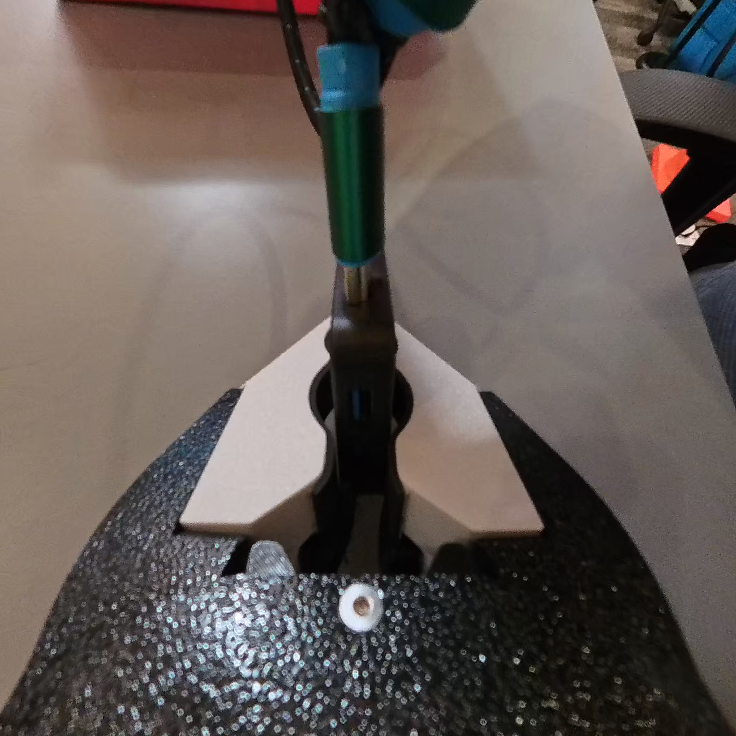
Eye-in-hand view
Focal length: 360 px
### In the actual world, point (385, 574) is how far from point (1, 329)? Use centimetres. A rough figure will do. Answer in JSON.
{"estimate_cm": 18}

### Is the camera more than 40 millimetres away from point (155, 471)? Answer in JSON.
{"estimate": true}

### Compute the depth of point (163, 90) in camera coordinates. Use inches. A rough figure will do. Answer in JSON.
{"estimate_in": 8}

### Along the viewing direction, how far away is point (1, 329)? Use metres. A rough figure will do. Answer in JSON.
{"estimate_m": 0.14}

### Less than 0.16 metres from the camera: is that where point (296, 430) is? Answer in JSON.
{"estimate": true}

